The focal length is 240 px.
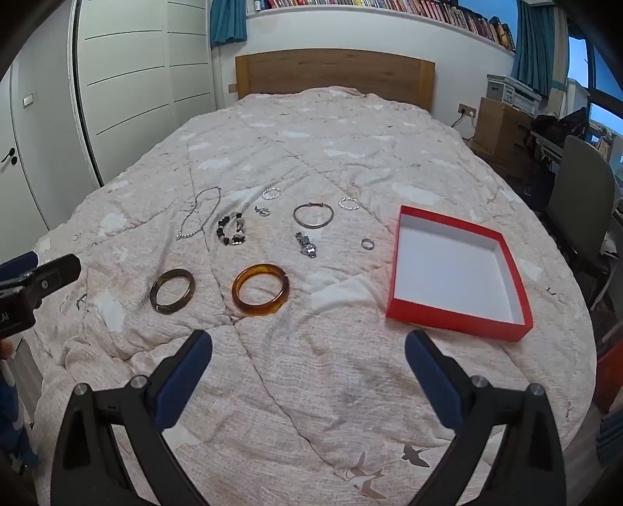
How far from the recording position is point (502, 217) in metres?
0.412

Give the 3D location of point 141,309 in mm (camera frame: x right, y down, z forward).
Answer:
(-237, 67, 275)

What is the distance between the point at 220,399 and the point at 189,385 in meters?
0.158

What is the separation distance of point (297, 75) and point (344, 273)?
6.030ft

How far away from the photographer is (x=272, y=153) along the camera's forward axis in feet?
2.104

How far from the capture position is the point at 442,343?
0.231 metres

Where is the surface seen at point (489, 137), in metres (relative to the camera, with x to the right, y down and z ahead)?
(1.356, -0.939, 1.218)

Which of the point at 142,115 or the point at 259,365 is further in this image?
the point at 142,115

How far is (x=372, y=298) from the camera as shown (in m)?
0.285

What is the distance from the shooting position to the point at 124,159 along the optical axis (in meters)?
0.957

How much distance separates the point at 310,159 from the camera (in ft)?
1.971

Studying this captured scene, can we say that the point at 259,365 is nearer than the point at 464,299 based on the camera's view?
Yes

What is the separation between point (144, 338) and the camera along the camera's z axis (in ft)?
0.801

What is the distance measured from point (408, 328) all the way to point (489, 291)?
0.166 metres

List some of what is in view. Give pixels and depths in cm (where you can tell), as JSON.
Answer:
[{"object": "small ring", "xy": [367, 244]}, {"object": "red tray", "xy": [460, 321], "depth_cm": 22.3}, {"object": "amber bangle", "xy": [261, 289]}, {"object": "dark bangle", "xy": [172, 291]}]

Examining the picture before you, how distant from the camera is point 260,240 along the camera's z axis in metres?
0.363

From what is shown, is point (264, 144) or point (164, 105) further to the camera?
point (164, 105)

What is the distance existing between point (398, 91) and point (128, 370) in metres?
2.033
